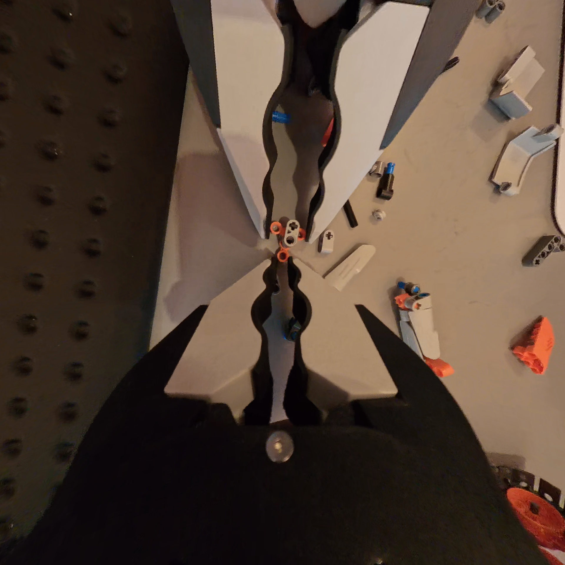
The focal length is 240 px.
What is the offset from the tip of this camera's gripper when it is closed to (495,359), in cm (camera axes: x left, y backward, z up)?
(-17.0, -3.7, -7.6)

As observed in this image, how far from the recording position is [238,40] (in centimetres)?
8.2

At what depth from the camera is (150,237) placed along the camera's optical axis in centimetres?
13.4

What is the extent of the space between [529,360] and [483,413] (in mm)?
54

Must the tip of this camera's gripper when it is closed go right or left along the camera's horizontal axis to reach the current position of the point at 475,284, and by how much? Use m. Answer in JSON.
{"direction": "right", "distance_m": 0.148}

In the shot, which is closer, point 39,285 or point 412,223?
point 39,285

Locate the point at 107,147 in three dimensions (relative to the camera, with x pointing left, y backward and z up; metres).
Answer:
(0.088, -0.120, 0.068)

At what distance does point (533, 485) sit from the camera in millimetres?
190

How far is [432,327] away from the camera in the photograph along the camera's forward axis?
0.155 m

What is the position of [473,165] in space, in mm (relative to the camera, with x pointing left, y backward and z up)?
(-141, -175, 86)

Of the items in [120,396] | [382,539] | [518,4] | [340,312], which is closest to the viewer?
[382,539]

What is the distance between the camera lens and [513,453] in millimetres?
199

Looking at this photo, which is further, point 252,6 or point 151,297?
point 151,297

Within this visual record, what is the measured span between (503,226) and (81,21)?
286 millimetres

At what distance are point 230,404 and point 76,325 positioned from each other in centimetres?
10.8

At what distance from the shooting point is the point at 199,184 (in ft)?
0.482

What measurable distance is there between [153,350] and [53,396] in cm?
9.9

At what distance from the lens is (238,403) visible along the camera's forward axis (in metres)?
0.071

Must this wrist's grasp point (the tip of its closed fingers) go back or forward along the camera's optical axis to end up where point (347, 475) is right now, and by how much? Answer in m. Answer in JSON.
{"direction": "back", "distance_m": 0.107}

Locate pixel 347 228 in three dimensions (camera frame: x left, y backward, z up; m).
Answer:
(-0.045, -0.164, 0.037)

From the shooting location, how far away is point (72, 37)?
0.113 meters

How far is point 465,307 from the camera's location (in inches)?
7.18

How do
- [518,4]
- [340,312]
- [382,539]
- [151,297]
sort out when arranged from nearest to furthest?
[382,539], [340,312], [151,297], [518,4]

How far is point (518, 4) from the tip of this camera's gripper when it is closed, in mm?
250

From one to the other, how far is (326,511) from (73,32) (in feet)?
0.672

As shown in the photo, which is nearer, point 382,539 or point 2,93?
point 382,539

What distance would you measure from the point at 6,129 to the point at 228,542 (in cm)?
18.2
